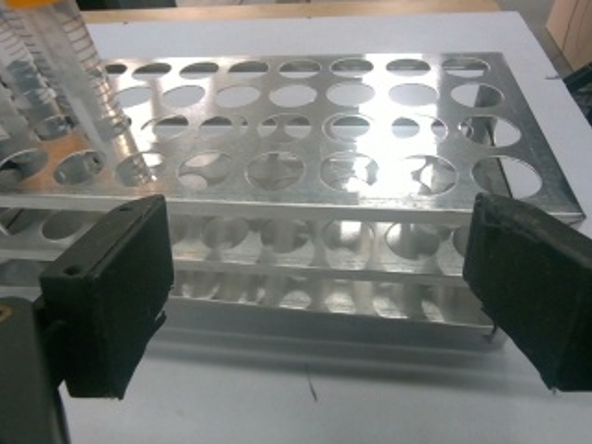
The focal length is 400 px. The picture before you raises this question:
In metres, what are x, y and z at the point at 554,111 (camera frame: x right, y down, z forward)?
(0.172, -0.073, 0.268)

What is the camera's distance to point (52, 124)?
15.9cm

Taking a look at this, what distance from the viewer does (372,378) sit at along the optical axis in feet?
0.508

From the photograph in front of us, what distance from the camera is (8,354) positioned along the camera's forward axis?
0.056 meters

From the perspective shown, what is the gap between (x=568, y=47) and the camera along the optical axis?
1.615 metres

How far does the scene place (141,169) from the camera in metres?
0.135

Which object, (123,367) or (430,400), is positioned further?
(430,400)

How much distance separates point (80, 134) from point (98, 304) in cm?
11.0

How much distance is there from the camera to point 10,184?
0.443ft

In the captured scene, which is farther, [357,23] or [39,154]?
[357,23]

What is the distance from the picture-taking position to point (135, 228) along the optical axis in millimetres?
81

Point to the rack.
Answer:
(287, 185)

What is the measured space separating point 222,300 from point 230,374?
0.100ft

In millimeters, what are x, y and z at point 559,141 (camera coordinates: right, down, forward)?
(162, -50, 248)

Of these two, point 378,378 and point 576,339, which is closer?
point 576,339

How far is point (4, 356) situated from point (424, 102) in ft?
0.478

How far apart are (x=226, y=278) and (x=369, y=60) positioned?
0.114 meters

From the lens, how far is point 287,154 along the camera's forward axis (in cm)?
13.4
